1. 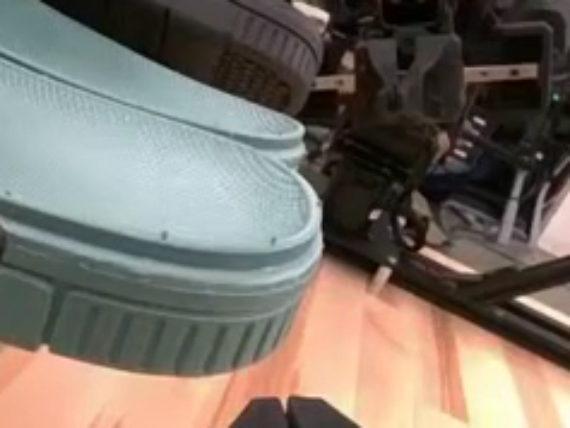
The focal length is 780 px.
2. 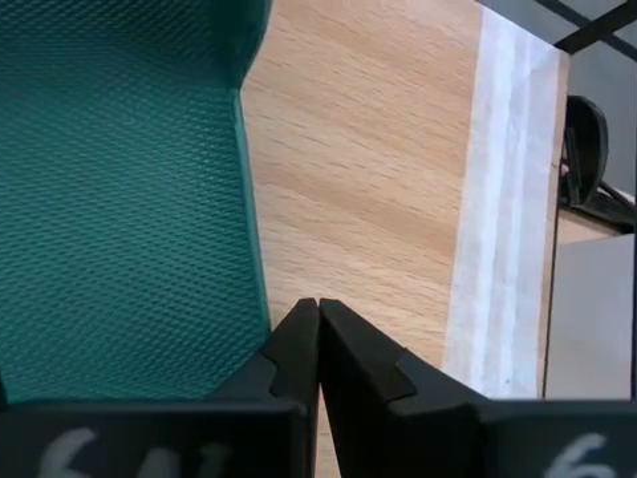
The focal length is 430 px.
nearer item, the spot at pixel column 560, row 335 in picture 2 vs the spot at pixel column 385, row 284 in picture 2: The spot at pixel column 385, row 284 in picture 2
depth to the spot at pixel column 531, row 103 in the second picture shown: 17.4 cm
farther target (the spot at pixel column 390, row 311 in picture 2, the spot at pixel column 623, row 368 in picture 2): The spot at pixel column 623, row 368 in picture 2
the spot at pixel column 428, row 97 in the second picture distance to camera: 15.3 cm
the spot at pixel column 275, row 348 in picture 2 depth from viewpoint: 7.4 cm
